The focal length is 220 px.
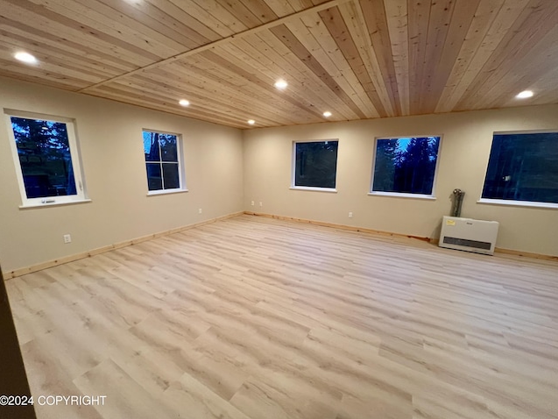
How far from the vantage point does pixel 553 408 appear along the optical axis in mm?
1336

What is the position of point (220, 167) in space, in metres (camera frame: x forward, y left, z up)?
(5.53, 1.47, 1.04)

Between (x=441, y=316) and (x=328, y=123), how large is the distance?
4.10 meters

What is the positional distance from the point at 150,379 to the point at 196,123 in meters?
4.54

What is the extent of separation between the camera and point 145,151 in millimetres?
4056

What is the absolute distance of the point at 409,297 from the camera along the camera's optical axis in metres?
2.42

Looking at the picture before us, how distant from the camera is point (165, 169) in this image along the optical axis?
4471mm

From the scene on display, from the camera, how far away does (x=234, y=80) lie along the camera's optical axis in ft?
8.40

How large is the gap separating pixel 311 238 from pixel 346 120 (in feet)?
8.63

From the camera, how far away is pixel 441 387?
1.45 metres

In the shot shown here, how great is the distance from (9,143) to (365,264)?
4.78 m

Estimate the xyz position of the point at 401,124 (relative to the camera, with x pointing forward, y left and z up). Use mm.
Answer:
(4261, -2358, 1630)

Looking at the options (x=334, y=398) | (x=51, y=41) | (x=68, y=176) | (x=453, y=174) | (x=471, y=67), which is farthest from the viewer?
(x=453, y=174)

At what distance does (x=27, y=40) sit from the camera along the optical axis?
5.78 ft

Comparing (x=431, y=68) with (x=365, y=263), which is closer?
(x=431, y=68)

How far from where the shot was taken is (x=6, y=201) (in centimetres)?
264

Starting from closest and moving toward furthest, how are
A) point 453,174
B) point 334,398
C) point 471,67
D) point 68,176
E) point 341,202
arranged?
point 334,398, point 471,67, point 68,176, point 453,174, point 341,202

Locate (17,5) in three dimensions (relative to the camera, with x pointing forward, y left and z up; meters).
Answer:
(1.39, 1.64, 1.28)

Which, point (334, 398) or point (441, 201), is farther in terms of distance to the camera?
point (441, 201)

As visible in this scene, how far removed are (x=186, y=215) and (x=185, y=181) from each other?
74 cm

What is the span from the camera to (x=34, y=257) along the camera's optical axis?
9.44ft

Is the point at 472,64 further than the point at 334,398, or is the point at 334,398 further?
the point at 472,64

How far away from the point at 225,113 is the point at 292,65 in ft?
7.61
